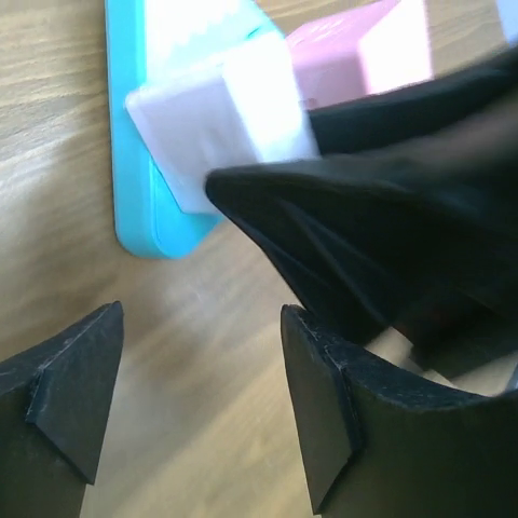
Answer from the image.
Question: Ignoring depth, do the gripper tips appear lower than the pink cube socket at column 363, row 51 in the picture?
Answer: Yes.

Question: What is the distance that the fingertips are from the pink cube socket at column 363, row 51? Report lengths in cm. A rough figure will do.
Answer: 12 cm away.

